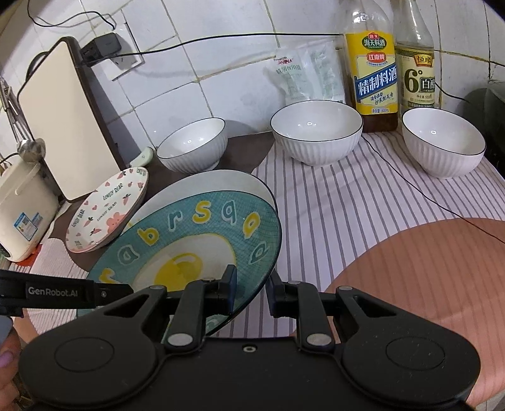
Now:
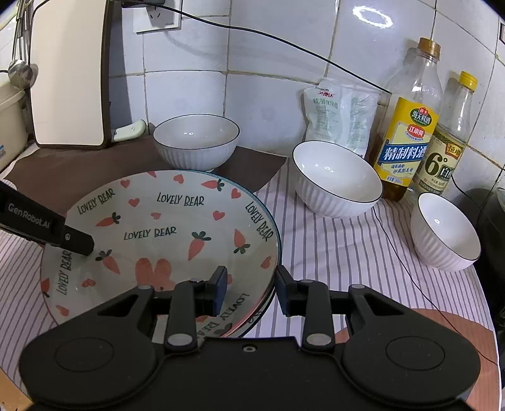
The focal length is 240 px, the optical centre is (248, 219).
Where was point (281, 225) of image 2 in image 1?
[283, 186]
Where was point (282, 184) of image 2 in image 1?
[278, 154]
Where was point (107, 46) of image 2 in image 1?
[92, 100]
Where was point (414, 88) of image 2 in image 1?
[355, 20]
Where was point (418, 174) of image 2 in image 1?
[402, 96]
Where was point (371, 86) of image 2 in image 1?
[322, 37]
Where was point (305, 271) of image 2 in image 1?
[310, 216]
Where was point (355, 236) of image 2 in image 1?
[354, 173]
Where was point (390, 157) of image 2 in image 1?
[365, 91]
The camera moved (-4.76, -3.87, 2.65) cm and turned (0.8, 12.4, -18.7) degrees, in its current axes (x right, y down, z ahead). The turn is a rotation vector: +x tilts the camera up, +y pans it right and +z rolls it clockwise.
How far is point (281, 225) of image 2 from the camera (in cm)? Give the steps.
Same point in image 1: (283, 186)
Lens distortion: small
Corrected for the turn = (283, 186) rotated by (-0.8, -12.4, 18.7) degrees = (240, 194)
Parallax in x = 240 - 281 = -41 px
Pixels from centre = 240 - 248 = -8 px
Depth = (focal length * move right - pixels from centre * move ahead) / parallax = (240 * (-4.76) - (-8) * 2.65) / (-41) = (-1142.4 - (-21.2)) / (-41) = -1121.2 / (-41) = 27.3 cm
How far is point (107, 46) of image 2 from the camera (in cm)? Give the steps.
Same point in image 1: (92, 100)
Lens distortion: too large to triangulate
Estimated depth: about 25.9 cm
